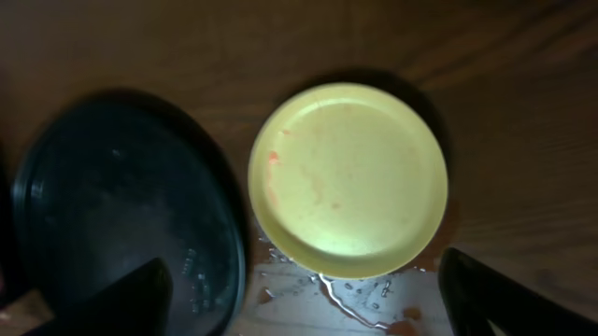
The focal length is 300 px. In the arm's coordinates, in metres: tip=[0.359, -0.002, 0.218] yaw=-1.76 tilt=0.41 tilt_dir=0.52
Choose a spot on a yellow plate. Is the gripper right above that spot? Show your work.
Yellow plate: at (348, 168)
Spot straight below the gripper: (357, 175)
Error right in the picture ~ -0.010 m
Error up in the picture ~ 0.007 m
Picture right, in the arm's axes = (cos(yaw), sin(yaw)) = (cos(-1.76), sin(-1.76)) = (-0.188, -0.982)
Picture up, in the arm's axes = (-sin(yaw), cos(yaw)) = (0.982, -0.188)
Move = error right * picture right + error up * picture up = -0.010 * (-0.188, -0.982) + 0.007 * (0.982, -0.188) = (0.009, 0.009) m
New position = tip + move = (0.359, -0.002) + (0.009, 0.009) = (0.368, 0.007) m
Length of the move = sqrt(0.009**2 + 0.009**2) = 0.013 m
Lined up (within 0.02 m)? 0.013 < 0.02, so yes
